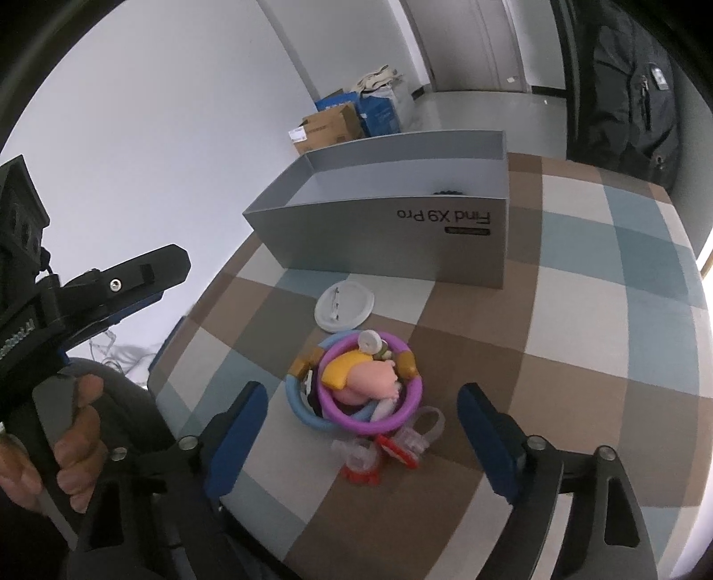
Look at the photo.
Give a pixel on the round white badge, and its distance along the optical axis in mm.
(344, 306), 180 millimeters
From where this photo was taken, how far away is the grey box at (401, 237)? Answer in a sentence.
From the viewpoint of this photo, the grey box at (401, 237) is 148 millimeters away.
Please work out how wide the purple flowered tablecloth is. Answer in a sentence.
There isn't a purple flowered tablecloth in this view.
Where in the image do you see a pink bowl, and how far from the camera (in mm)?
I'd need a view that shows the pink bowl, and this one doesn't.
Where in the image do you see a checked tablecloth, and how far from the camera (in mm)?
(579, 321), 116 millimeters
